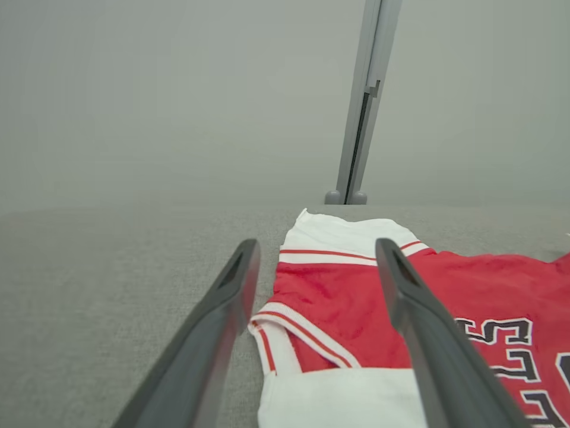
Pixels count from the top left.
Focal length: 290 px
the surface at (132,111) further from lens than the jersey at (477,298)
Answer: yes
How far into the scene is the surface at (15,124), counting from the camera? (in inches) Round it.
Answer: 24
Compared to the surface at (541,305), how much farther from the lens is the surface at (532,27)? (in inches) Round it.
Answer: 14
Depth reading at the surface at (129,224)? (in inches) Round it.
Answer: 13
